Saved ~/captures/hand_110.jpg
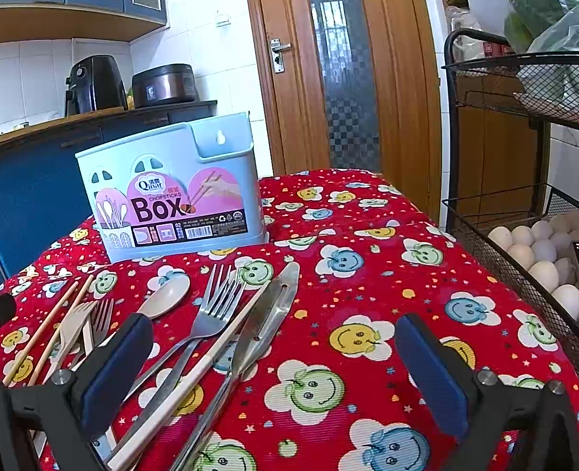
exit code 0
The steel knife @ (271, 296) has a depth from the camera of 0.212 meters.
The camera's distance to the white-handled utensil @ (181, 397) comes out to 0.129 meters.
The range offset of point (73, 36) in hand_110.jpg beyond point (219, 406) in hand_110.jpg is 0.755 meters.
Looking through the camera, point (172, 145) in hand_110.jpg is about 0.240 meters away.
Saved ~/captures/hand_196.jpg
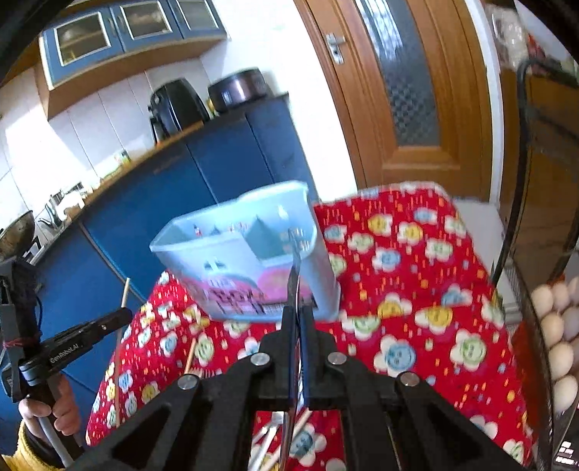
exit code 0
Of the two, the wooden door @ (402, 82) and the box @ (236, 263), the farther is the wooden door.
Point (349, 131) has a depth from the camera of 1.239 meters.
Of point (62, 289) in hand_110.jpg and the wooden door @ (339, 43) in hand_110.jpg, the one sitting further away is the wooden door @ (339, 43) in hand_110.jpg.
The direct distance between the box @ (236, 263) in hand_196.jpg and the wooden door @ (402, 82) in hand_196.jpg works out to 1.245 meters.
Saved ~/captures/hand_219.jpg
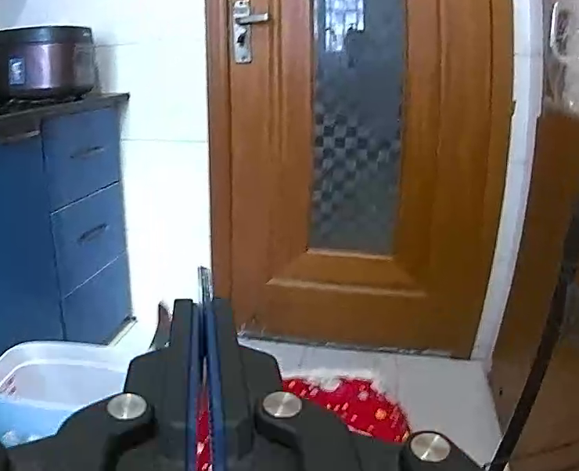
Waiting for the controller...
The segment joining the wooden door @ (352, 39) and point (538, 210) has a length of 0.663 meters.
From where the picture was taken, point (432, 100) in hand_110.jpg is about 1.166 meters away.
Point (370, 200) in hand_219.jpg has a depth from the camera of 1.379 meters.
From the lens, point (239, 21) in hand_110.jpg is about 1.191 meters away.
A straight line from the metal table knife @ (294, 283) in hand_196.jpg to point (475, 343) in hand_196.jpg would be 0.187 meters long.
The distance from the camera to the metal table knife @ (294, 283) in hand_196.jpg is 0.126 meters.
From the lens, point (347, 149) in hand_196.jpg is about 1.319 meters away.
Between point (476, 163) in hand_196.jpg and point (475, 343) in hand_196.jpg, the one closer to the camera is point (475, 343) in hand_196.jpg.
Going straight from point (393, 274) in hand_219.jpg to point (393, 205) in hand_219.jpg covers 0.209 meters.
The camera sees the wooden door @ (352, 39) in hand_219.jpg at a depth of 1.229 meters.
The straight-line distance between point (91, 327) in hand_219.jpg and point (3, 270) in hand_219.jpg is 0.471 meters.
